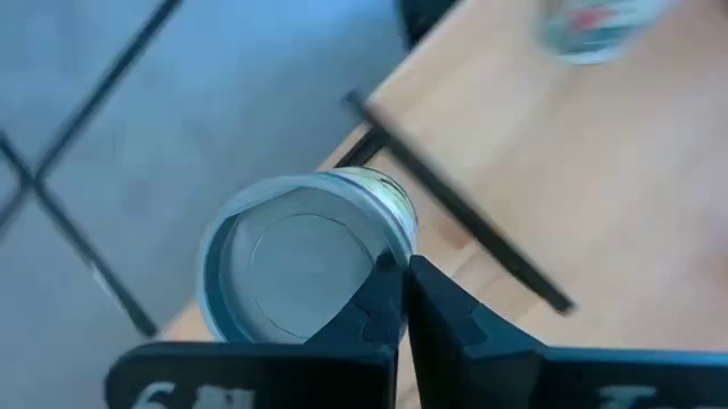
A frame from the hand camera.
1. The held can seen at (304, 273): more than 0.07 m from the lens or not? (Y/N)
Y.
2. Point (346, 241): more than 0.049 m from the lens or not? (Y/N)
Y.
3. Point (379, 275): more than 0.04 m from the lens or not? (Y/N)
Y.
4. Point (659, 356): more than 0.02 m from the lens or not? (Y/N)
Y.
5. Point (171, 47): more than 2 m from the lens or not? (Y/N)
N.
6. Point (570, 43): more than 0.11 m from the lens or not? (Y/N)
Y.
